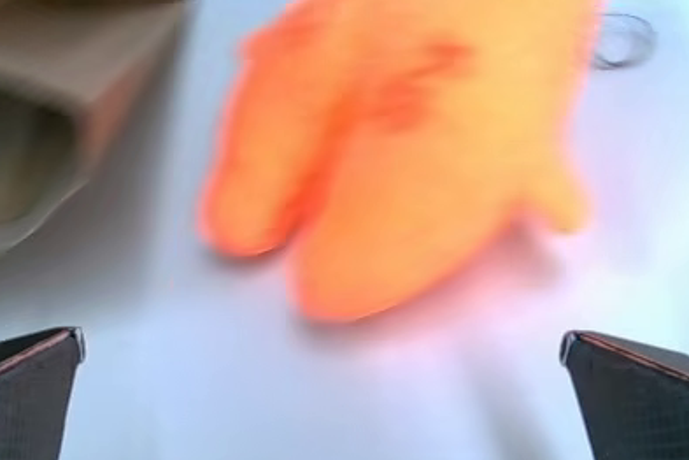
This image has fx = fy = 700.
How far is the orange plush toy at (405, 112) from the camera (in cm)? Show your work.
True size ≈ 10.3 cm
Opposite edges: (204, 197), (594, 34)
Size in the image = sqrt((594 - 204)^2 + (197 - 34)^2) = 423 px
Distance from the camera = focal length * true size / size in the image = 700 * 10.3 / 423 = 17.0 cm
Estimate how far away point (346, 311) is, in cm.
16.4
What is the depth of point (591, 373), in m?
0.097
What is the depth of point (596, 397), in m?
0.095
